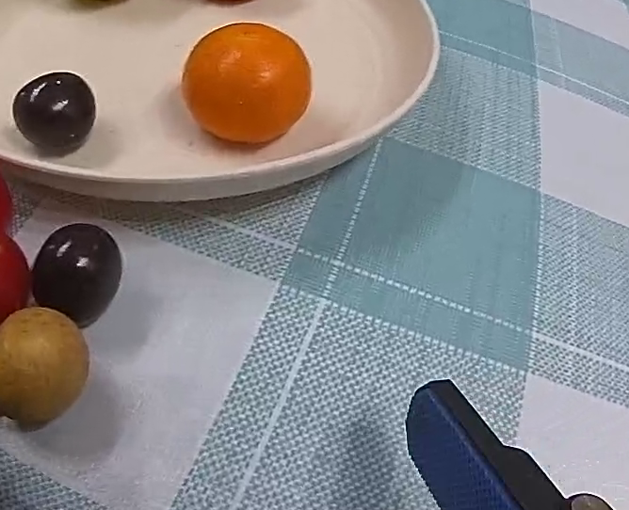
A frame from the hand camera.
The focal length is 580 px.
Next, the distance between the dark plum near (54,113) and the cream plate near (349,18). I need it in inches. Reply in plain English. Around 5.4 inches.
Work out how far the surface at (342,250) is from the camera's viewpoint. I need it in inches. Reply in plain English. About 6.6 inches from the camera.
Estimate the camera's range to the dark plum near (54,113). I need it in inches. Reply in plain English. Close to 6.3 inches.
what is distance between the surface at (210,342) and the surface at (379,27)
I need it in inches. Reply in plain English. Somewhere around 6.1 inches.
